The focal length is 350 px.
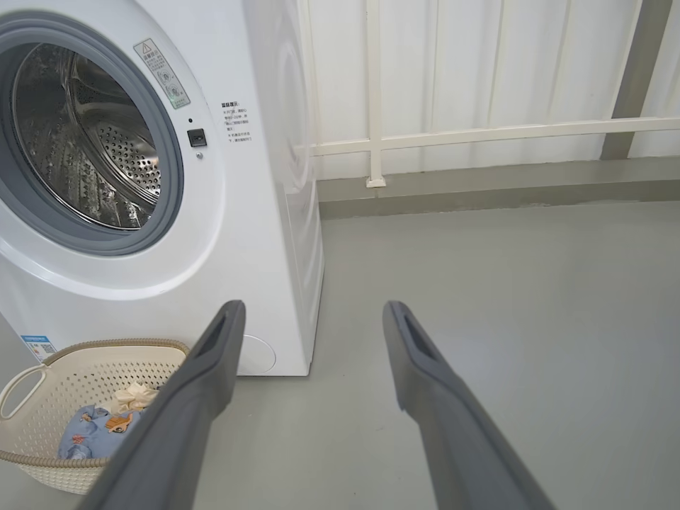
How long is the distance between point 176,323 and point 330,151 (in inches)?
33.71

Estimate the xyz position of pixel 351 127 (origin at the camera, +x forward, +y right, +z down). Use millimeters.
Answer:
(1238, 36, -441)

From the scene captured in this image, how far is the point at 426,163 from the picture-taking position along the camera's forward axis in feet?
4.536

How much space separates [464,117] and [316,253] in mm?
773

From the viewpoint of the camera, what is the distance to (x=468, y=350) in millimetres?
697

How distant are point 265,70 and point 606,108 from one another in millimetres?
1249

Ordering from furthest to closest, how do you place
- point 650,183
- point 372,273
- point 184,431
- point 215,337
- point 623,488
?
point 650,183, point 372,273, point 623,488, point 215,337, point 184,431

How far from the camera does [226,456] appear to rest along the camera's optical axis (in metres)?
0.530

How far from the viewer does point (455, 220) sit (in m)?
1.184

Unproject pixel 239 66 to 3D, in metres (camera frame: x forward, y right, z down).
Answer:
(0.367, -0.108, -0.202)

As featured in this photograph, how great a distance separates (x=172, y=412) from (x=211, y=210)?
1.474 ft

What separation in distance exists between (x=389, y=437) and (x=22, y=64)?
2.547 feet

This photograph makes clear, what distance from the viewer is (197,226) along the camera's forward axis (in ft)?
1.605

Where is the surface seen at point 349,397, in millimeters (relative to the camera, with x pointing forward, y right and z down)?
(616, 14, 246)

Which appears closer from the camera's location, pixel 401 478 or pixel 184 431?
pixel 184 431

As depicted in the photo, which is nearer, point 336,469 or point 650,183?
point 336,469

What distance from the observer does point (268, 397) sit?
622mm

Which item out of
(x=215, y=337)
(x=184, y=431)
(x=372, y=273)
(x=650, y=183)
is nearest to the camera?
(x=184, y=431)

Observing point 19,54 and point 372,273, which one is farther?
point 372,273

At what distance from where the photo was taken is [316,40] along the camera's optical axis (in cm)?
110.2

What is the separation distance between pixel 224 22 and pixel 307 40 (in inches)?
33.70

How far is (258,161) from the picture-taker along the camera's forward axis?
42.0cm

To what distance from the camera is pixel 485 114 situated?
1213 mm
